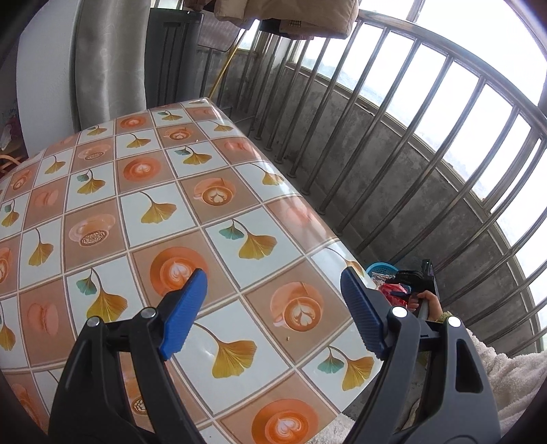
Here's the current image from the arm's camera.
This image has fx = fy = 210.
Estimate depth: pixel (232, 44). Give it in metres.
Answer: 0.907 m
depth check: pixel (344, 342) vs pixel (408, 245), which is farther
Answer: Pixel (408, 245)
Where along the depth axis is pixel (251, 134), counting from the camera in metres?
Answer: 1.454 m
